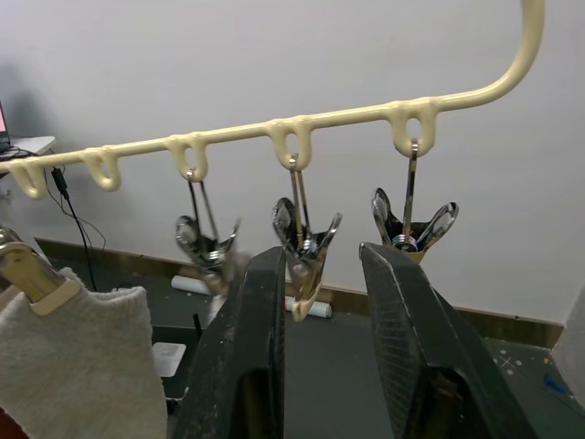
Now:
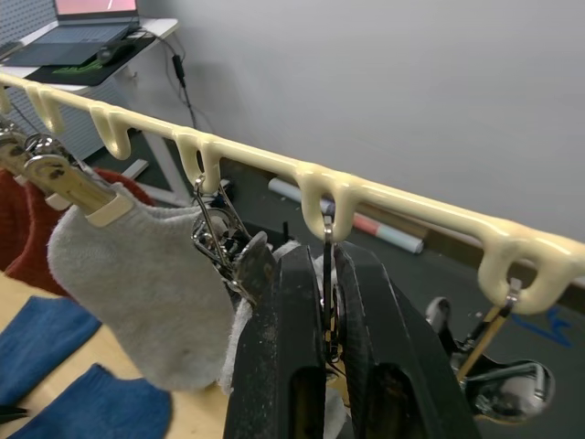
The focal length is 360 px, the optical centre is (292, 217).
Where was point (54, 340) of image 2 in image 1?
out of view
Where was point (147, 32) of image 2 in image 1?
[21, 150]
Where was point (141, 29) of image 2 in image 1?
[13, 148]
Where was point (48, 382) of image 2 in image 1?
out of view
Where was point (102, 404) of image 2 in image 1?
out of view
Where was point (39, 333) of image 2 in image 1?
out of view
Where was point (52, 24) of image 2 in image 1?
out of view
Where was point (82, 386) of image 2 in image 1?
out of view
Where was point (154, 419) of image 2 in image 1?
out of view
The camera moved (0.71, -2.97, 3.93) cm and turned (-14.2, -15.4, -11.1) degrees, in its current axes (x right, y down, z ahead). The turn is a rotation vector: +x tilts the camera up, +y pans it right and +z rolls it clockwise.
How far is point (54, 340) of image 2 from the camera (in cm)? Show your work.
In image 1: out of view, so can't triangulate
Depth by eye ≈ 33.9 cm
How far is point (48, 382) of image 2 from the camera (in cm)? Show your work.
In image 1: out of view, so can't triangulate
Depth by eye ≈ 32.6 cm
